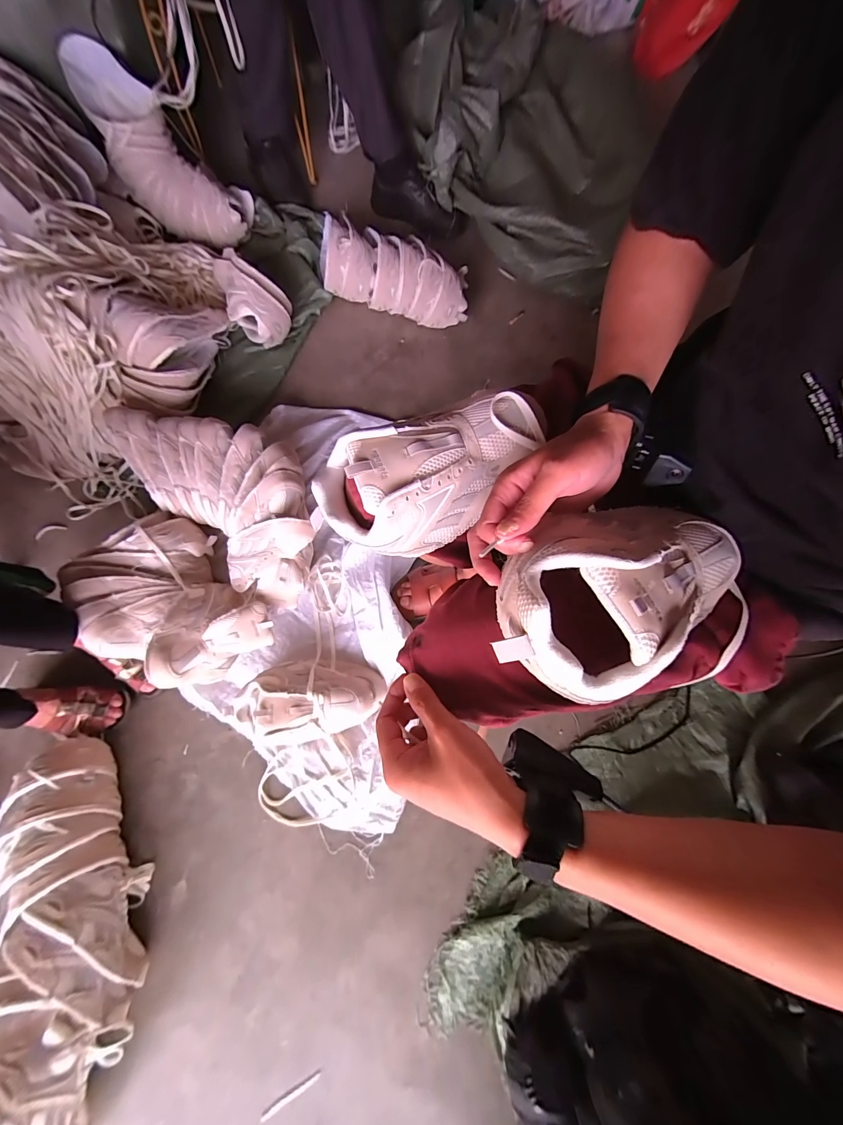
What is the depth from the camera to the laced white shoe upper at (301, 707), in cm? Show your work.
Edges: (235, 718), (383, 678)
Physical size across the view: about 29.2 cm
Apparent size = sqrt((383 - 235)^2 + (718 - 678)^2) = 153 px
Focal length: about 380 px
Depth = focal length * physical size / apparent size = 380 * 29.2 / 153 = 72.5 cm
